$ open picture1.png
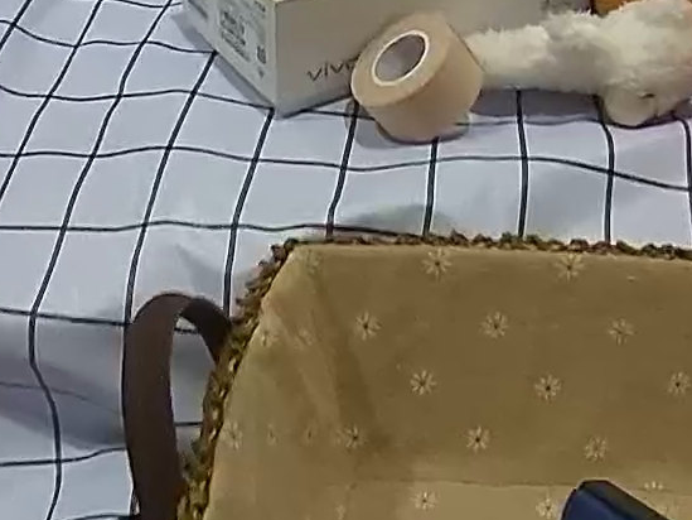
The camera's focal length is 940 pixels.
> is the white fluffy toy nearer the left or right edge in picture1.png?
right
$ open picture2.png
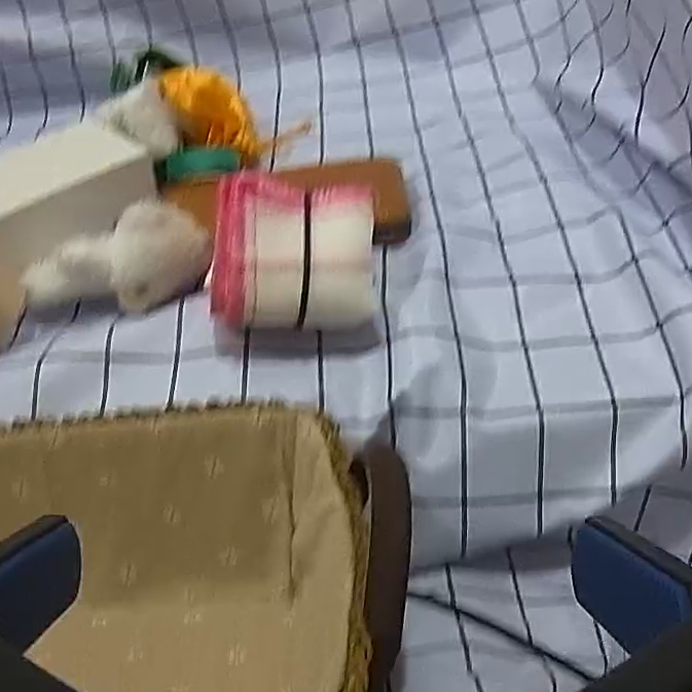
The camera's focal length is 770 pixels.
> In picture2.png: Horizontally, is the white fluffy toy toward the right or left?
left
